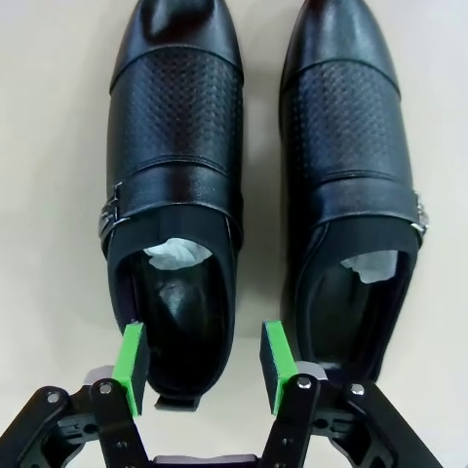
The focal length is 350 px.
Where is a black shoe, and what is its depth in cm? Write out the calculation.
Pixel: (175, 141)
Edges: (106, 204), (242, 204)
Size in pixels = 242 - 106 = 136 px
Real size ≈ 7.1 cm
Depth = focal length · real size / size in pixels = 350 · 7.1 / 136 = 18.3 cm
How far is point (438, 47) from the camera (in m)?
0.206
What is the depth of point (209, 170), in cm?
16.9
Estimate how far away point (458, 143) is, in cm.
22.8
